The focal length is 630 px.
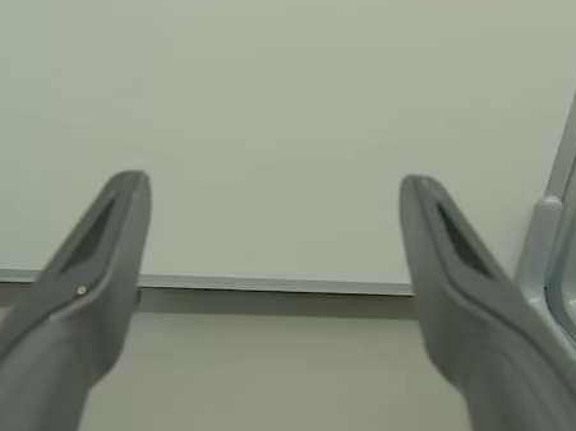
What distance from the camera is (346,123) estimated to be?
0.808 metres

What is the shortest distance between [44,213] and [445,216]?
79.6 cm

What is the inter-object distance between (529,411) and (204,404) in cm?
76.8

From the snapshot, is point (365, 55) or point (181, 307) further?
point (181, 307)

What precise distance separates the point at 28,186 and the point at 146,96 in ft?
0.654

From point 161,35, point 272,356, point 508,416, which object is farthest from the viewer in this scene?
point 272,356

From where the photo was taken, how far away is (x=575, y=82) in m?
0.823

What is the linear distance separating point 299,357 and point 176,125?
0.366 meters

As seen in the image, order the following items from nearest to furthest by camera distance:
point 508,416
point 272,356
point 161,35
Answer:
1. point 508,416
2. point 161,35
3. point 272,356

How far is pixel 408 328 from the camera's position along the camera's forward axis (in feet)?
3.195

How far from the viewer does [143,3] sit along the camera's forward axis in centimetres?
70.0

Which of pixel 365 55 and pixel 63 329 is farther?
pixel 365 55

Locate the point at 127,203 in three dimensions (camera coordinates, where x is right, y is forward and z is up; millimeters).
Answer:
(-25, 95, 2)

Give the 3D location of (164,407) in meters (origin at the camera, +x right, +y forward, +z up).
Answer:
(-0.153, 0.785, -0.236)

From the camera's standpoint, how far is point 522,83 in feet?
2.672

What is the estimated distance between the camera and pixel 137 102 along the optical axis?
75.7 cm

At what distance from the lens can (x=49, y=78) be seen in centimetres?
72.8

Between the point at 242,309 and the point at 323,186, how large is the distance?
24.9cm

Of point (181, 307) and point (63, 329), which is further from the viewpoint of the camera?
point (181, 307)

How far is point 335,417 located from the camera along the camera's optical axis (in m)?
0.806

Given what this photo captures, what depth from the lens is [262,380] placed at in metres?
0.848

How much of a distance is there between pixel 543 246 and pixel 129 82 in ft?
2.055

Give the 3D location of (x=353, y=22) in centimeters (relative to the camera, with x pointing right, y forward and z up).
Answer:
(8.0, 74.5, 23.6)
